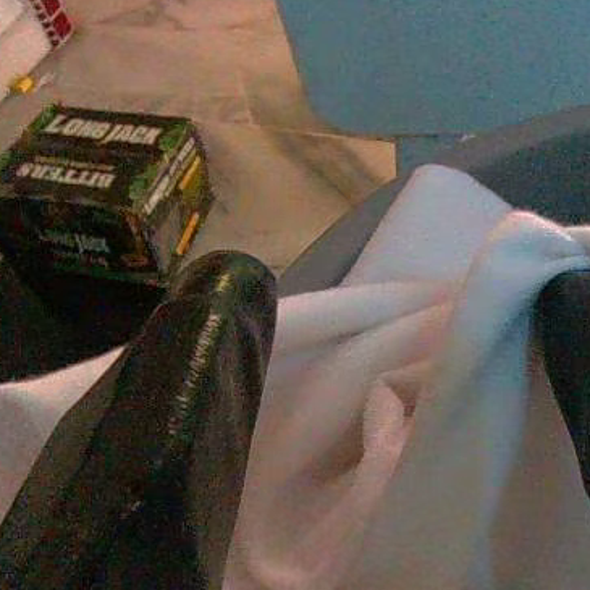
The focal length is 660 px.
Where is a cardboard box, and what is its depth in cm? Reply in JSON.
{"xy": [107, 188], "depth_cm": 85.2}
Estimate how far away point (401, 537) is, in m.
0.093
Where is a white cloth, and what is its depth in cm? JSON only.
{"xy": [416, 508], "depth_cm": 9.3}
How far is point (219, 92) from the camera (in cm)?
118.1
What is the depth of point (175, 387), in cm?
6.7
